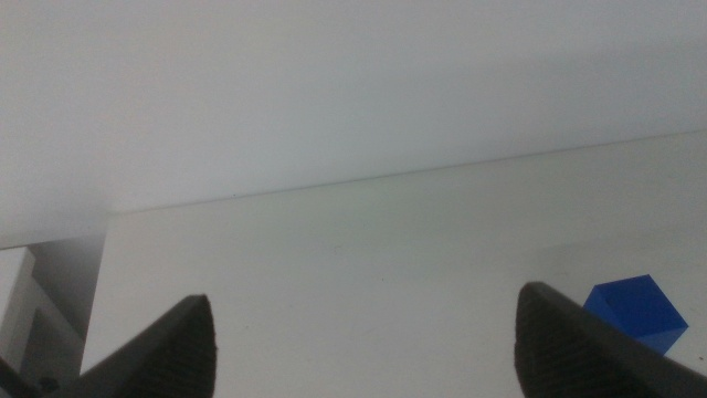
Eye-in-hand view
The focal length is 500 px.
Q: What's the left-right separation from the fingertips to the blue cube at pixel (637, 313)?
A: My estimate is 20.5 centimetres right.
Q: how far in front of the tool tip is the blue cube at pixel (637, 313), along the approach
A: Roughly 20.9 centimetres ahead of the tips.
